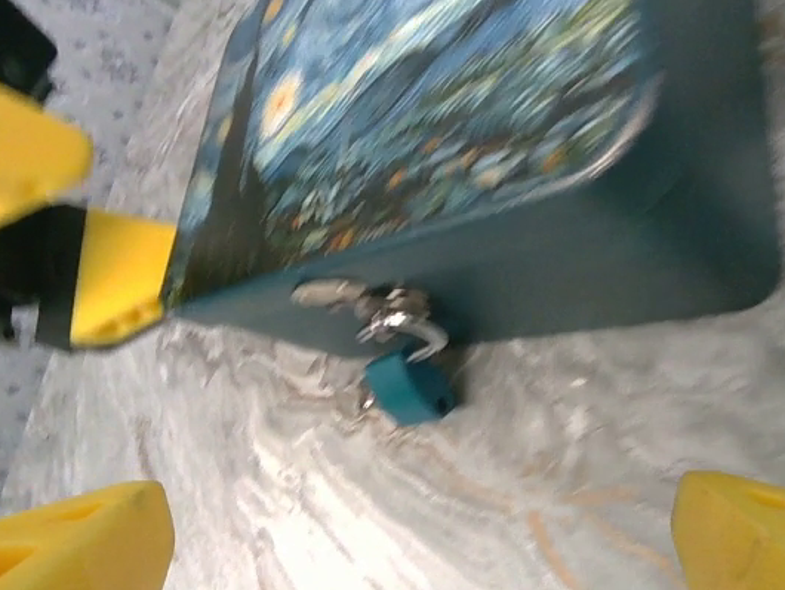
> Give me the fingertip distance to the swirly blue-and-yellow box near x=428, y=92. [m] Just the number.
0.079
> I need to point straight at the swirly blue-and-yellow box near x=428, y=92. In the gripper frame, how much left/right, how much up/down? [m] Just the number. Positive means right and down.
0.002, -0.057
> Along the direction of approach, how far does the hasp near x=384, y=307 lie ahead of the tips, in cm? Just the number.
6.1
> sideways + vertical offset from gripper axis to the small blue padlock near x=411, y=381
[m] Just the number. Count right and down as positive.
-0.002, 0.029
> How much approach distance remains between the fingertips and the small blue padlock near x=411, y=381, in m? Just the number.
0.076
